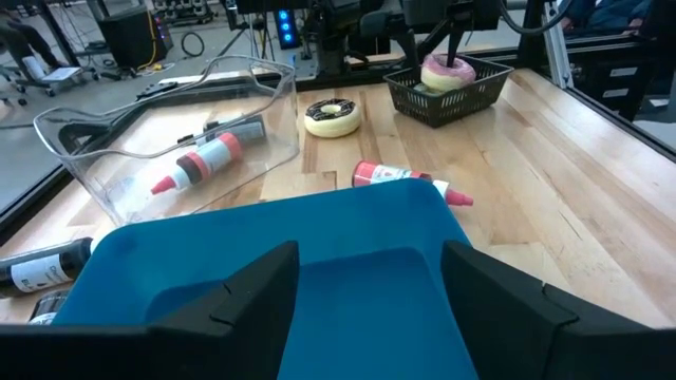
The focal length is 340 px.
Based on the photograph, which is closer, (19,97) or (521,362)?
(521,362)

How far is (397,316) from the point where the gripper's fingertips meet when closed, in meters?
0.16

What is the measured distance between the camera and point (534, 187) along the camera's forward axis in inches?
13.94

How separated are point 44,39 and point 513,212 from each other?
503.3 cm

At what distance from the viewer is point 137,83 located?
3661 mm

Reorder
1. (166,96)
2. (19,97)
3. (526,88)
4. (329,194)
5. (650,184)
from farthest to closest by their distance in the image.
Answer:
(19,97) → (166,96) → (526,88) → (650,184) → (329,194)

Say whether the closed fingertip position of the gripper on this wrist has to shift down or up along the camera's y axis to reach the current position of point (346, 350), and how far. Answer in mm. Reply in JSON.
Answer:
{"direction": "down", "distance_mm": 90}

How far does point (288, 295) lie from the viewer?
9.1 cm

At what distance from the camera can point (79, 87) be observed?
3.79 meters

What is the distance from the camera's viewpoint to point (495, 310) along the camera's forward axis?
0.250ft

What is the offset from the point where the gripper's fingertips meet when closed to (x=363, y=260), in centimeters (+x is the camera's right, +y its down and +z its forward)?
(1.0, 3.9, 18.9)

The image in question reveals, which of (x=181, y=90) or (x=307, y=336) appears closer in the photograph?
(x=307, y=336)

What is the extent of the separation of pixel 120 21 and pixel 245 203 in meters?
4.28

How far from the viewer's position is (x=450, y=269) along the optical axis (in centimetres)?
9.9

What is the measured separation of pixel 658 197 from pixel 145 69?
453.2 cm

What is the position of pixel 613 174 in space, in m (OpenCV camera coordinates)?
(0.288, -0.020, 0.358)

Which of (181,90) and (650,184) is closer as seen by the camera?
(650,184)

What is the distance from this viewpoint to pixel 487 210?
0.33 metres

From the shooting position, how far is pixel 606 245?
28.5 cm

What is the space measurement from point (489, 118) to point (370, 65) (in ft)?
0.90

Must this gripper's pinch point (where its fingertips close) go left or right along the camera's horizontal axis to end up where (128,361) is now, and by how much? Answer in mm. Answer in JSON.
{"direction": "left", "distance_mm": 32}

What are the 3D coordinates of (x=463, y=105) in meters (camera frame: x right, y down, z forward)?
(0.172, -0.124, 0.481)

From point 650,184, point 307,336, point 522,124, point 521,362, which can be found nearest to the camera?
point 521,362

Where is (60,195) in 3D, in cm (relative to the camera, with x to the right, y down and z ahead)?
(-36.2, 0.3, 43.6)

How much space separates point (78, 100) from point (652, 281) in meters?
4.45

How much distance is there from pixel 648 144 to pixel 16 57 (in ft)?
16.14

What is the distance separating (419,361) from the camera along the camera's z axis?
0.735 feet
